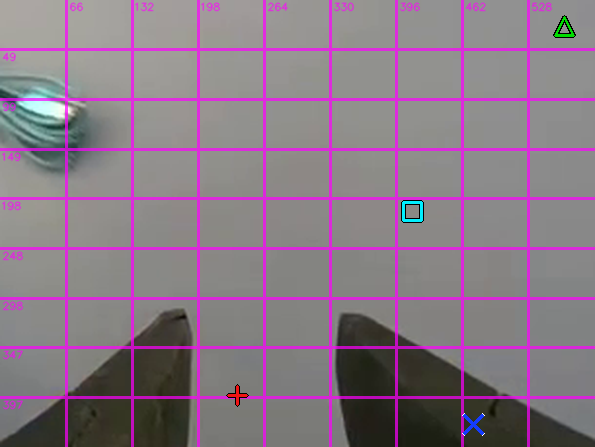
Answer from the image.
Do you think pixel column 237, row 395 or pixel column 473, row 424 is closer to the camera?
pixel column 473, row 424

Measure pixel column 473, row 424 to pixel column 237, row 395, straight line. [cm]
19

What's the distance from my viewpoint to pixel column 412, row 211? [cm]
26

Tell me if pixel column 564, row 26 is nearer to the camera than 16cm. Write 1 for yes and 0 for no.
0

